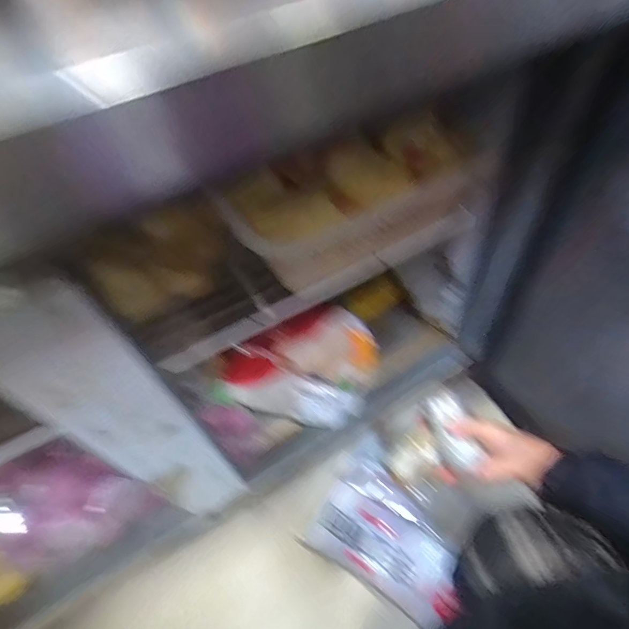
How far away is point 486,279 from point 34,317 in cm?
62.4

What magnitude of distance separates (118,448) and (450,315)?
2.048 feet

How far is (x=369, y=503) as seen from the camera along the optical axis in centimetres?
72.4

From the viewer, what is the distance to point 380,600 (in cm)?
67.9

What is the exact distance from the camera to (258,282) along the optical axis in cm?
54.2

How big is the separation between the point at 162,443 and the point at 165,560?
0.502m

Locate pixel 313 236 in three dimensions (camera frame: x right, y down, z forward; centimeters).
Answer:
(-0.1, -8.5, 42.2)

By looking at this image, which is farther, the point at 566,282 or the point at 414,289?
the point at 414,289

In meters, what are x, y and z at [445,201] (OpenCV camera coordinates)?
(0.177, -0.153, 0.521)

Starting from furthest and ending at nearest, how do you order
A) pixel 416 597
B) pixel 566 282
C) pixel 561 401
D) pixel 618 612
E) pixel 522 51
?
pixel 561 401 → pixel 416 597 → pixel 566 282 → pixel 618 612 → pixel 522 51

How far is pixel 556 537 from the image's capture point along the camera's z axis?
0.373 m

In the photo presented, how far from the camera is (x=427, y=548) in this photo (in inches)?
25.93

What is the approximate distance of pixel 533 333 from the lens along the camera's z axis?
0.686 m

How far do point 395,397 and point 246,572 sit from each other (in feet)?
1.468

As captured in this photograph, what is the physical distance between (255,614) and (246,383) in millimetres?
432

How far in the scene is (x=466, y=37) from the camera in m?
0.354

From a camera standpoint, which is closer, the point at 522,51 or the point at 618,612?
the point at 522,51

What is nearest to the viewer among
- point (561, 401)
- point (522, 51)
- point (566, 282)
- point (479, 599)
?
point (522, 51)

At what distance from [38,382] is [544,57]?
0.426m

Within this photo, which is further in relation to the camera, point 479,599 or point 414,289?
point 414,289

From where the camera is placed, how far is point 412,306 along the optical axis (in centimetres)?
86.8

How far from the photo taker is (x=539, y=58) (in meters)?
0.264

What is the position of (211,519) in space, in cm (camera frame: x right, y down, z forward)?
(-17.2, 34.5, 64.7)
